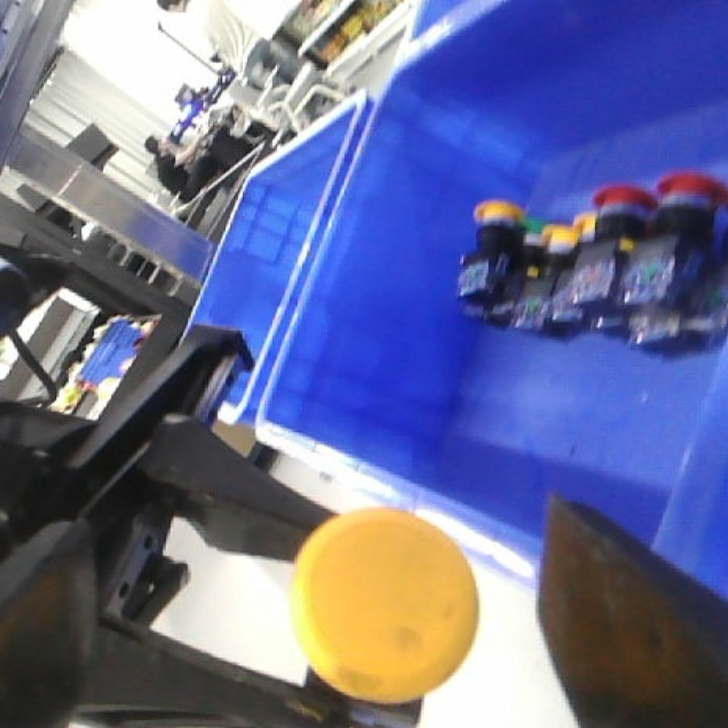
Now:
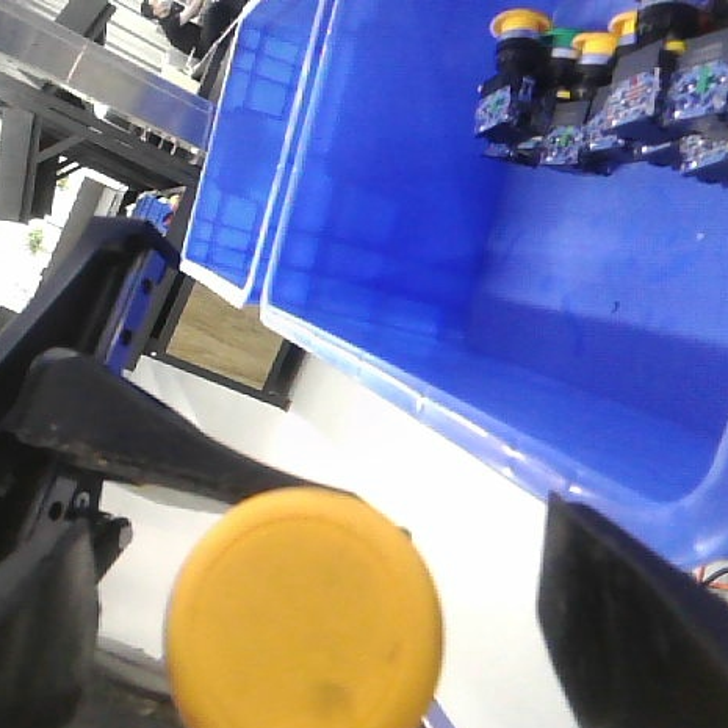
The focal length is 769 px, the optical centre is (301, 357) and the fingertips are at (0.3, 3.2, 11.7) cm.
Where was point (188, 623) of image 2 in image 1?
[309, 586]
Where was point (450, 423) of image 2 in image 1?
[441, 520]
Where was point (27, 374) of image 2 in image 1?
[156, 428]
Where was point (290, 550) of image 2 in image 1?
[377, 541]
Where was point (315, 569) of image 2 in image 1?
[394, 554]
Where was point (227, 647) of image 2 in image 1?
[335, 600]
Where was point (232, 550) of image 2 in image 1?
[339, 541]
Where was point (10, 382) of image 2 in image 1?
[132, 437]
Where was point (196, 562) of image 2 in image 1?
[311, 543]
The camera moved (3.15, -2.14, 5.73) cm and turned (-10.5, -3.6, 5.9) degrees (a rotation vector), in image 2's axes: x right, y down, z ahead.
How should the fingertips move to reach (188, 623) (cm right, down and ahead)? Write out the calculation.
Same point in image 1: (309, 586)
Lens distortion: small
Corrected for the turn = (309, 586) rotated by (10.5, 3.6, -5.9) degrees = (372, 435)
Disparity in y = 435 - 623 = -188 px
Pixels from centre = 435 - 357 = 78 px
Depth = (focal length * move down - pixels from centre * move ahead) / disparity = (769 * (-2.14) - 78 * 5.73) / (-188) = (-1645.66 - 446.94) / (-188) = -2092.6 / (-188) = 11.1 cm
Right of the camera = (x - centre x) * depth / focal length = (188 - 301) * 11.1 / 769 = -1.6 cm
Down from the camera = (y - centre y) * depth / focal length = (623 - 357) * 11.1 / 769 = 3.8 cm
From the fingertips = (right, down, depth) - fingertips = (-1.6, 3.8, 11.1) - (0.3, 3.2, 11.7) = (-1.9, 0.6, -0.6) cm
Between the fingers? yes
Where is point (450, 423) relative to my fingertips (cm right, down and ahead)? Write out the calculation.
Same point in image 1: (441, 520)
Lens distortion: small
Corrected for the turn = (441, 520) rotated by (10.5, 3.6, -5.9) degrees = (497, 361)
Disparity in y = 361 - 423 = -62 px
Pixels from centre = 361 - 357 = 4 px
Depth = (focal length * move down - pixels from centre * move ahead) / disparity = (769 * (-2.14) - 4 * 5.73) / (-62) = (-1645.66 - 22.92) / (-62) = -1668.58 / (-62) = 26.9 cm
Right of the camera = (x - centre x) * depth / focal length = (450 - 301) * 26.9 / 769 = 5.2 cm
Down from the camera = (y - centre y) * depth / focal length = (423 - 357) * 26.9 / 769 = 2.3 cm
From the fingertips = (right, down, depth) - fingertips = (5.2, 2.3, 26.9) - (0.3, 3.2, 11.7) = (4.9, -0.9, 15.2) cm
Between the fingers? no
